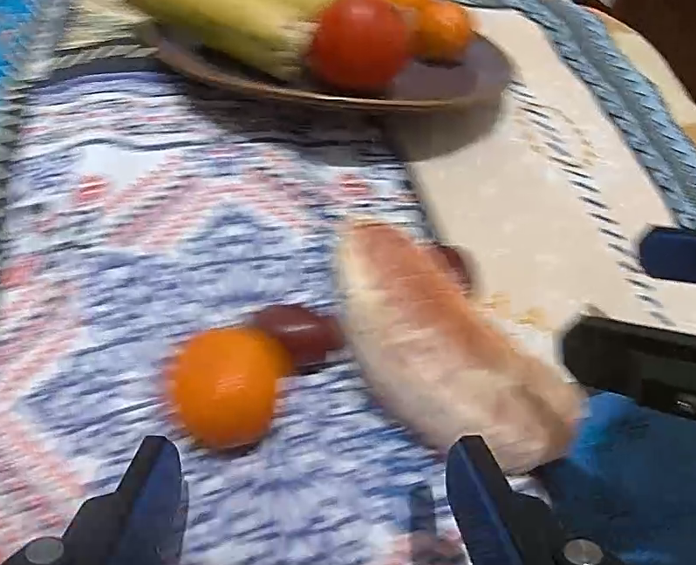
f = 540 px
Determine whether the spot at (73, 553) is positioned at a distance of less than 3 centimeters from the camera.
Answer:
No
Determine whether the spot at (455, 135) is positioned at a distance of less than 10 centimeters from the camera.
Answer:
No
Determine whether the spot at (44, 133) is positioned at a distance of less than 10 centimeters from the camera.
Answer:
No
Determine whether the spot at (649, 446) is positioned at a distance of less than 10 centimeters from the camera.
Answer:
No
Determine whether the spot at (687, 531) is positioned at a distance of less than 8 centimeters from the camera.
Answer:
No
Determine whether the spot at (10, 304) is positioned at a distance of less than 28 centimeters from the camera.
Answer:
Yes
